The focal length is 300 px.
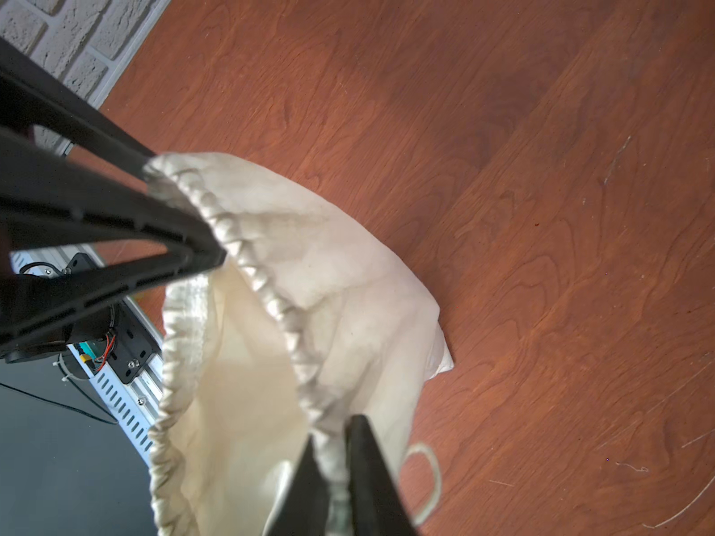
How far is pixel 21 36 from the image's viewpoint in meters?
0.39

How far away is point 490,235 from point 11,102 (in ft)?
1.20

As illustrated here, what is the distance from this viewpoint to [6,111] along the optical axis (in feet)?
0.27

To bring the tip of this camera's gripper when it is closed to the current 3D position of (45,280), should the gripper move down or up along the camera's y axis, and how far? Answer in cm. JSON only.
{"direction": "up", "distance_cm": 4.6}

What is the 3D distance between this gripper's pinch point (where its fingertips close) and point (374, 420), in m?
0.03

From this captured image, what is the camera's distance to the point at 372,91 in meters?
0.38

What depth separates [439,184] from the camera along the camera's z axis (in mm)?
360

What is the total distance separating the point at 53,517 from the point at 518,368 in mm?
675

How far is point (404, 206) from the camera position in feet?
1.20

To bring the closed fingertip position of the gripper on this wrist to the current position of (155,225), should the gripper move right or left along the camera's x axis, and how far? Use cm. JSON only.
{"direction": "left", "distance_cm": 5.8}

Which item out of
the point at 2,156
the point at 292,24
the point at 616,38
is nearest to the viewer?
the point at 2,156

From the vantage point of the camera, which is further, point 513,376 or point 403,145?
point 403,145

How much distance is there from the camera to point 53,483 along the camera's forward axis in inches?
16.97

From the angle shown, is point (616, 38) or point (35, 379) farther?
point (35, 379)

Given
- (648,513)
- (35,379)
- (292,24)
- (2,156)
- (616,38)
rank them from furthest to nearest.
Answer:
(35,379)
(292,24)
(616,38)
(648,513)
(2,156)

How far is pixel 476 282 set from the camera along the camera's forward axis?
1.144 feet

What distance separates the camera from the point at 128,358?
412 millimetres

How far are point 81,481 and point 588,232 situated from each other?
731mm

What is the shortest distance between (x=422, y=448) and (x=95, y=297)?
0.35 metres

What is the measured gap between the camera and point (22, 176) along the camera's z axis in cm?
6.0

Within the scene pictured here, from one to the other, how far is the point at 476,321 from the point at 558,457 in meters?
0.15

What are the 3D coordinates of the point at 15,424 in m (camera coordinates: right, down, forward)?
(-0.537, 0.230, 0.448)

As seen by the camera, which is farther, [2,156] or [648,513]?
[648,513]

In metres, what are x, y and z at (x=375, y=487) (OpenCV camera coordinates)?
(0.004, 0.046, 0.069)

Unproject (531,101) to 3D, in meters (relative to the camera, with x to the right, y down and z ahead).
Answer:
(0.195, -0.176, 0.347)

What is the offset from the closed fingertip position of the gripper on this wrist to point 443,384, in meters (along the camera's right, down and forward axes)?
(0.101, 0.074, 0.254)

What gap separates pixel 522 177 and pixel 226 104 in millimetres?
394
